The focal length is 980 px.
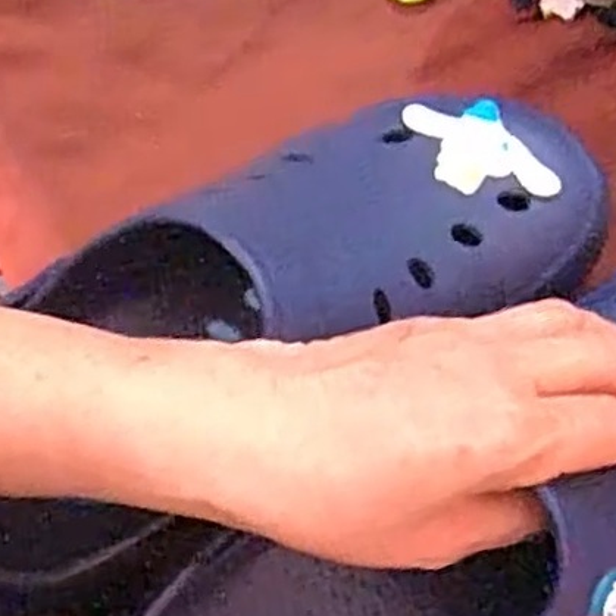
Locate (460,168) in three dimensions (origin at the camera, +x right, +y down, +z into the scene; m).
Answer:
(0.055, -0.050, 0.355)

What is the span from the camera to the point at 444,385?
26.3cm

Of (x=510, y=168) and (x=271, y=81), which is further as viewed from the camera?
(x=271, y=81)

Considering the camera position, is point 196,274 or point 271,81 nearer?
point 196,274

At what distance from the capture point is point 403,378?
26.7 cm

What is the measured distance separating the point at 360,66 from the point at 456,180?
0.444ft

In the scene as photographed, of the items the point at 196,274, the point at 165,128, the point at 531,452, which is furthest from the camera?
the point at 165,128

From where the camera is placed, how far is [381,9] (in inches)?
18.56

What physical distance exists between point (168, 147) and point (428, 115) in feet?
0.443

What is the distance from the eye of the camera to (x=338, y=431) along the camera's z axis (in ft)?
0.844

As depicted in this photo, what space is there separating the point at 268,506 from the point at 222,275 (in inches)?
3.92

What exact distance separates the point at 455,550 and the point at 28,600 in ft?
0.451

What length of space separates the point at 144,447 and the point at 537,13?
31.9 centimetres

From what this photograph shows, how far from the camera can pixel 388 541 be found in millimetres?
266

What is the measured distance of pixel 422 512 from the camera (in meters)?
0.261

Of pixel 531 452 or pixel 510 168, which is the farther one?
pixel 510 168

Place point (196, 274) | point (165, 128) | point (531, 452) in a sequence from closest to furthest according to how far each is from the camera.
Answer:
point (531, 452) < point (196, 274) < point (165, 128)

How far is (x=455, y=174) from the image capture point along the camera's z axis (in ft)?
1.162

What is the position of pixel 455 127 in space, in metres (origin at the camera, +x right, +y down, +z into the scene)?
(0.055, -0.067, 0.367)

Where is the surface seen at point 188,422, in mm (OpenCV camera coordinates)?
(-31, 30, 258)

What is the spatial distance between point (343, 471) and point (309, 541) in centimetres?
2.4

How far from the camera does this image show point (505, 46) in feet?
1.545

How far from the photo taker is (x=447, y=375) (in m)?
0.266
